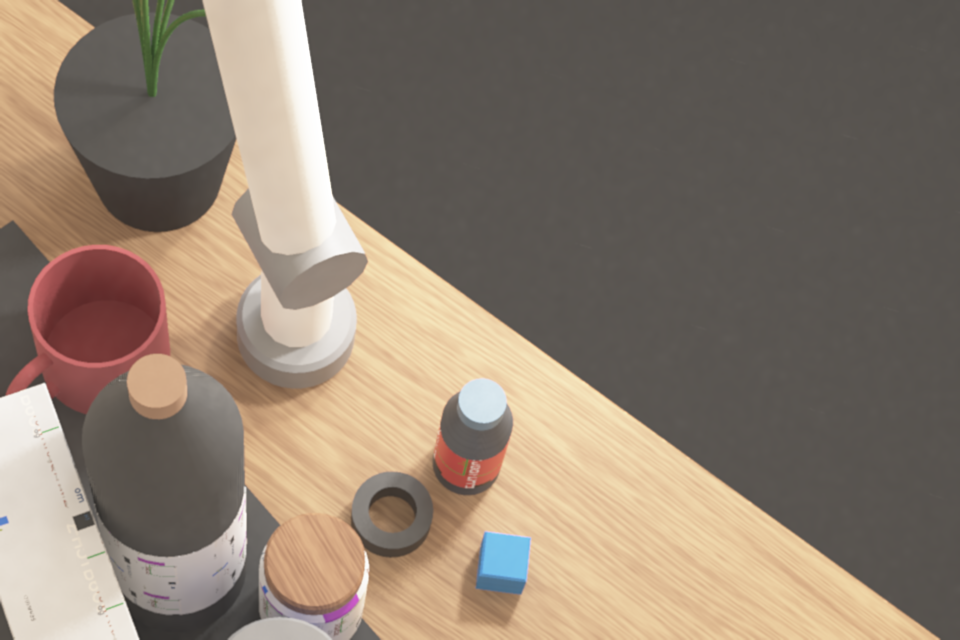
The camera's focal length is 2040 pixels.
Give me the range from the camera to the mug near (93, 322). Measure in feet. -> 4.6
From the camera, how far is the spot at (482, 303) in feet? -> 7.7
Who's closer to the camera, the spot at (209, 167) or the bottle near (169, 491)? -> bottle near (169, 491)
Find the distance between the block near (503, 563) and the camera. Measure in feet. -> 4.3
